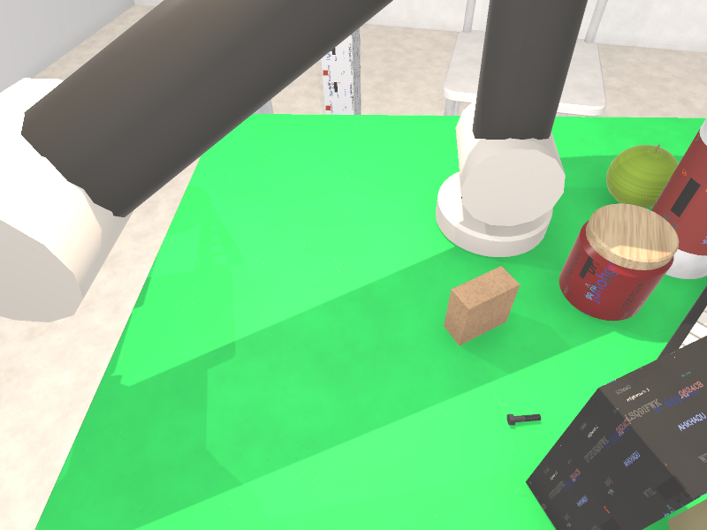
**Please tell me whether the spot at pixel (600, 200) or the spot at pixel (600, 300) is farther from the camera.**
The spot at pixel (600, 200).

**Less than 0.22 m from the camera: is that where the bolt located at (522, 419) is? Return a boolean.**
False

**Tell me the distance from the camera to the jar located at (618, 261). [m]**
0.454 m.

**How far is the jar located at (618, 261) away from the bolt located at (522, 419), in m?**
0.174 m.

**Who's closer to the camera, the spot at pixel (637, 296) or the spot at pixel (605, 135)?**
The spot at pixel (637, 296).

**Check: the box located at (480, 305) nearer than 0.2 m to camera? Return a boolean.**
False

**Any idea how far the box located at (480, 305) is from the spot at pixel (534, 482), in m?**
0.157 m.

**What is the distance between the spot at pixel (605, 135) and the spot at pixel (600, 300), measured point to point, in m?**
0.368 m.

